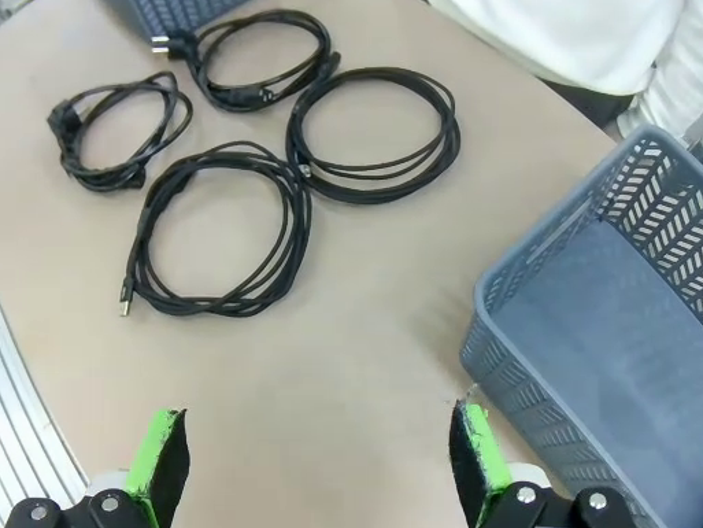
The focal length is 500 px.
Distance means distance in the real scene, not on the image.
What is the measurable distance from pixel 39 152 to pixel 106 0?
0.268m

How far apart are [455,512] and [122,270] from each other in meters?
0.357

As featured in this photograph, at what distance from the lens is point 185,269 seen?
42.7 cm

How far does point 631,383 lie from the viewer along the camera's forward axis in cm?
36.5

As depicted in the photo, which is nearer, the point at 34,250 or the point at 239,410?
the point at 239,410

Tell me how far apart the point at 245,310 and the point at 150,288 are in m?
0.090

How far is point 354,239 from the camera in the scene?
1.417ft

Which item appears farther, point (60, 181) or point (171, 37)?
point (171, 37)

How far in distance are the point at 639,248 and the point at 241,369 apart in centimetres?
37.1

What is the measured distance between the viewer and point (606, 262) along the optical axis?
409 millimetres

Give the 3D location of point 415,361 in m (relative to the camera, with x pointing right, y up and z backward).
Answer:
(0.052, -0.077, -0.387)

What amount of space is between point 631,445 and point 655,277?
0.154 meters

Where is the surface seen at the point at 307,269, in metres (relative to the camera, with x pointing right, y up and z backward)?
(-0.037, -0.005, -0.423)

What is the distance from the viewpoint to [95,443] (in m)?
0.366

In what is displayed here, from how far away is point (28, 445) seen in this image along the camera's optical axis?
50.1 cm

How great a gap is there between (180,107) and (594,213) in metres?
0.433

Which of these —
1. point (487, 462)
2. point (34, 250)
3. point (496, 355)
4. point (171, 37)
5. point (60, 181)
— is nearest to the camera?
point (487, 462)

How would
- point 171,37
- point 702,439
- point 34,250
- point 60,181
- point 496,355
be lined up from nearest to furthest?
point 496,355 → point 702,439 → point 34,250 → point 60,181 → point 171,37

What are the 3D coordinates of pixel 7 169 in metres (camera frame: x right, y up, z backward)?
(-0.414, 0.119, -0.492)

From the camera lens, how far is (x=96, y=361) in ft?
1.298

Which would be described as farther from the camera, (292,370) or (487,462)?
(292,370)

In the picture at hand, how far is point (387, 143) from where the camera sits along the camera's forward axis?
0.472 meters

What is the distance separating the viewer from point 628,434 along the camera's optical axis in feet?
1.142
